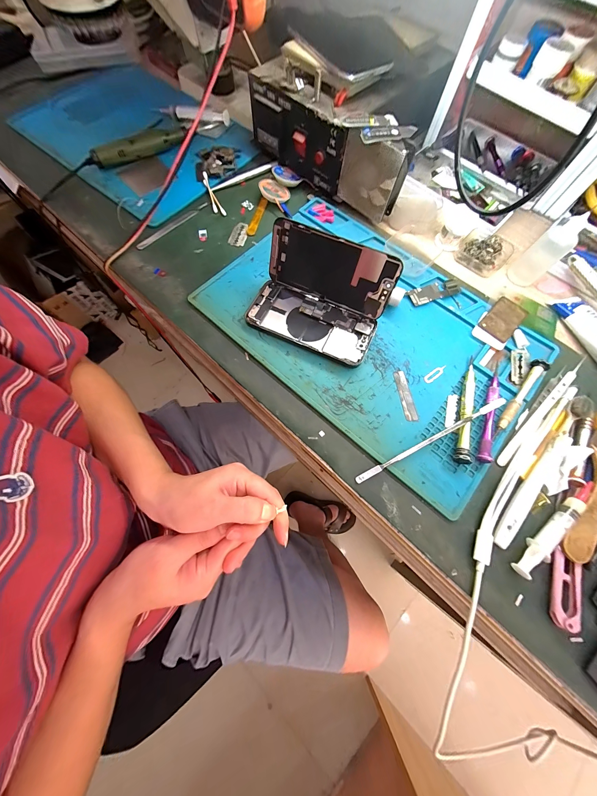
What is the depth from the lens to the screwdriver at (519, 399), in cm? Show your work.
Edges: (544, 360), (496, 429)
True size across the view ~ 8.9 cm
Size in pixels = sqrt((544 - 496)**2 + (429 - 360)**2) = 84 px
Focal length ~ 260 px
Depth = focal length * true size / size in pixels = 260 * 8.9 / 84 = 27.5 cm
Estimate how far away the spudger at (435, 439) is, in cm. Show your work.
Edges: (355, 481), (504, 399)
True size across the view ~ 17.0 cm
Size in pixels = sqrt((504 - 355)**2 + (481 - 399)**2) = 170 px
Depth = focal length * true size / size in pixels = 260 * 17.0 / 170 = 26.0 cm
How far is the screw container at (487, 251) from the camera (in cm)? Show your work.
Edges: (466, 238), (505, 264)
True size across the view ~ 6.4 cm
Size in pixels = sqrt((505 - 466)**2 + (264 - 238)**2) = 47 px
Depth = focal length * true size / size in pixels = 260 * 6.4 / 47 = 35.4 cm
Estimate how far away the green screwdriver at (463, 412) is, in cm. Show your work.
Edges: (470, 362), (463, 465)
True size across the view ~ 11.0 cm
Size in pixels = sqrt((470 - 463)**2 + (465 - 362)**2) = 103 px
Depth = focal length * true size / size in pixels = 260 * 11.0 / 103 = 27.8 cm
